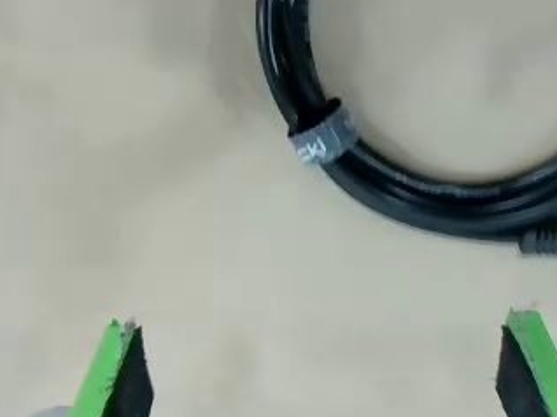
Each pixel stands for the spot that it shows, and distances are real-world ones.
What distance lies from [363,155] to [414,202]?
0.026m

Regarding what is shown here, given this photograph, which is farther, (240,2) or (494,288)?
(494,288)

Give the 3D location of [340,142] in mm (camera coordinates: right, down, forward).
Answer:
(20, -21, 199)

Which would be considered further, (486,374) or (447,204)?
(486,374)

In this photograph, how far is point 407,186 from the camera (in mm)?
219

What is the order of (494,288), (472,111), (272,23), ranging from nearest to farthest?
1. (272,23)
2. (472,111)
3. (494,288)

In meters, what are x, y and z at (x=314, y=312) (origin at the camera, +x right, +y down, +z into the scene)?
(0.014, 0.041, 0.249)

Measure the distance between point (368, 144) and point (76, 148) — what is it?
0.106 metres

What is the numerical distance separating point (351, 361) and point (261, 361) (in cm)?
3.7

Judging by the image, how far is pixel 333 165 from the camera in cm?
21.3

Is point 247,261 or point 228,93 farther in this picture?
point 247,261

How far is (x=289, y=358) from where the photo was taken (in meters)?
0.258

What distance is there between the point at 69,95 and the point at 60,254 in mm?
66

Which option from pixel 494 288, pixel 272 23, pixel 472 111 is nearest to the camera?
pixel 272 23

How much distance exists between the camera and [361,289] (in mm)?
243

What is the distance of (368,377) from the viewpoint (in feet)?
0.856

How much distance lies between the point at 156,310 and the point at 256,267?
0.047 m

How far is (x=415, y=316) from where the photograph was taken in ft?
0.811

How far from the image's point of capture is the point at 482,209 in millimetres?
219

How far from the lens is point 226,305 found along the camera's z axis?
0.249 metres

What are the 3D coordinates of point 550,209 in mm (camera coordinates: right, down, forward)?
(98, 1, 215)

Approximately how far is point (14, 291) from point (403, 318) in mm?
162

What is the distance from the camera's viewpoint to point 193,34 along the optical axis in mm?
206
